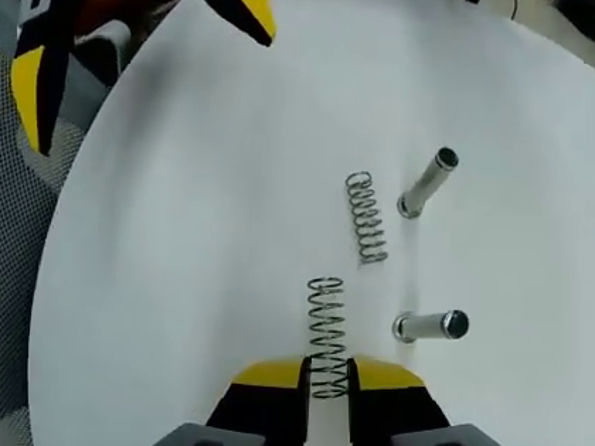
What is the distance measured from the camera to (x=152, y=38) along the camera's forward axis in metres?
0.251

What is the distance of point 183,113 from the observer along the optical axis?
0.207 meters

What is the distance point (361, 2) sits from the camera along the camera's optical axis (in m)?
0.273

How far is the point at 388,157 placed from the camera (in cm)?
19.2

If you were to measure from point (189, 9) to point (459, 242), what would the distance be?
1.206 feet

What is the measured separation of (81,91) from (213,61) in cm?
12.9

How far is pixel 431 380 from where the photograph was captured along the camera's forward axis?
14.2 cm

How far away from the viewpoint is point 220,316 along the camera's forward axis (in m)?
0.157

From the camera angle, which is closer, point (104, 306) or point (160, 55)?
point (104, 306)

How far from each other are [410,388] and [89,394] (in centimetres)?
18.9

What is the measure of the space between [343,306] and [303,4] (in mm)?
306

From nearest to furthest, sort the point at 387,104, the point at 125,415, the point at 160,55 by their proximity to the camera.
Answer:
the point at 125,415
the point at 387,104
the point at 160,55

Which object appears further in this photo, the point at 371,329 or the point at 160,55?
the point at 160,55

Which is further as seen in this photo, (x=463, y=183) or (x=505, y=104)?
(x=505, y=104)

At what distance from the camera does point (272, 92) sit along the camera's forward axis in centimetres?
21.3

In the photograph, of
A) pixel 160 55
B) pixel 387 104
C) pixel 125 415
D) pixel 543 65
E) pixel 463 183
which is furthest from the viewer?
pixel 543 65

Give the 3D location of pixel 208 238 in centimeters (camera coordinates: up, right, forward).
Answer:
(-0.9, -5.3, 17.2)

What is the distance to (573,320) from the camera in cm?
14.8

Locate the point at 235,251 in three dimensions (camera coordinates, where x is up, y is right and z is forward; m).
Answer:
(-0.016, -0.036, 0.170)

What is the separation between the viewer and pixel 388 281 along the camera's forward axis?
163mm

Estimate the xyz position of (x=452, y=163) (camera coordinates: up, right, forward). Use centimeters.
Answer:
(2.8, 7.2, 12.4)

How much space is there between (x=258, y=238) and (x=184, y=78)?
0.159 metres

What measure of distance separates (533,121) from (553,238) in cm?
12.6
